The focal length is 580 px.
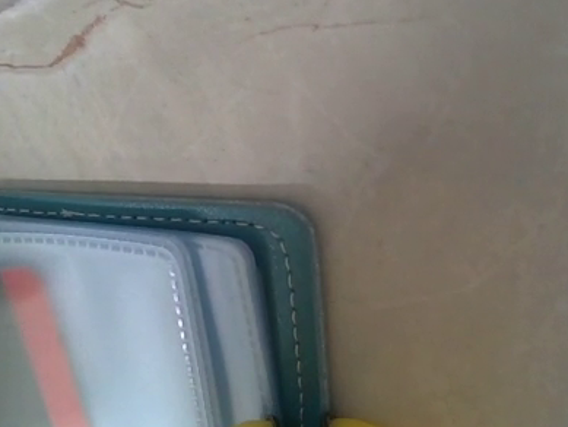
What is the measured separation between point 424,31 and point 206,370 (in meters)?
0.06

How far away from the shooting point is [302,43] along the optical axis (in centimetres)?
7.2

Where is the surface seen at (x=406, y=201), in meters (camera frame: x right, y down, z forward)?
(0.016, -0.002, 0.074)

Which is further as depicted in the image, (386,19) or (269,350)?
(269,350)

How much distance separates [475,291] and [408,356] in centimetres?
1.5

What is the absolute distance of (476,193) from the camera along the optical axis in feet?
0.23

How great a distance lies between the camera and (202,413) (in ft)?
0.31

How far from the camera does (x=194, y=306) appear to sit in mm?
88

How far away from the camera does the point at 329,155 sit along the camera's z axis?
76 mm

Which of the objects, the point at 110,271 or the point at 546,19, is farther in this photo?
the point at 110,271

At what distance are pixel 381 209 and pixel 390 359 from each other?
23 millimetres

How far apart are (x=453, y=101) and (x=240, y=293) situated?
40mm

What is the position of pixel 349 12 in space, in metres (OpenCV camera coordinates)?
(0.008, -0.024, 0.069)

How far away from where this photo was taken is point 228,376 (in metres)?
0.09

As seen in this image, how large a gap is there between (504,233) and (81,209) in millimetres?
65

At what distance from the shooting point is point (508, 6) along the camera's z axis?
62 millimetres

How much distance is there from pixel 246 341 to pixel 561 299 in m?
0.04

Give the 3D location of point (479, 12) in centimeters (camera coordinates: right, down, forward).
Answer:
(2.2, -2.2, 6.4)

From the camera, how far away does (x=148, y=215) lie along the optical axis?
90 millimetres

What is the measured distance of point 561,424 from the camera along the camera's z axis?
0.08 meters
